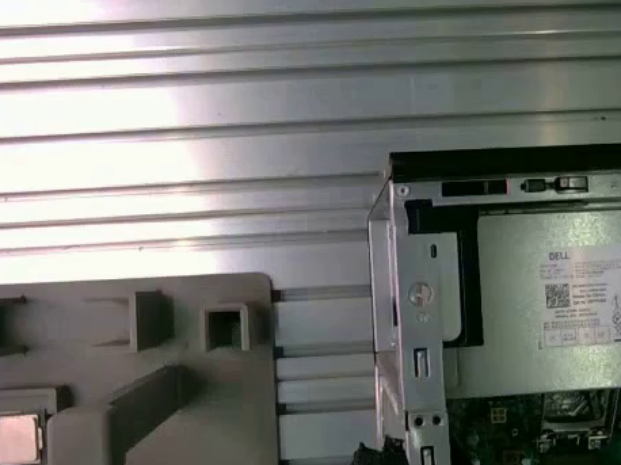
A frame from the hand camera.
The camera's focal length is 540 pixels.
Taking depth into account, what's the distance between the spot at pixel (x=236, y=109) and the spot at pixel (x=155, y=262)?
0.124 m
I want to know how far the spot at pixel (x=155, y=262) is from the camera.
0.388 m or so.
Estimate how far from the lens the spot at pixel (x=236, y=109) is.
The spot at pixel (x=236, y=109) sits about 0.395 m away.
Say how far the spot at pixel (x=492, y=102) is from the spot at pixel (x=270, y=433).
Around 0.285 m.
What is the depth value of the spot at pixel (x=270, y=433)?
0.370 m.
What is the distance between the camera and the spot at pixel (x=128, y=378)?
0.375 m or so.
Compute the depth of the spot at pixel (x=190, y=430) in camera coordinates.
Close to 0.371 m.
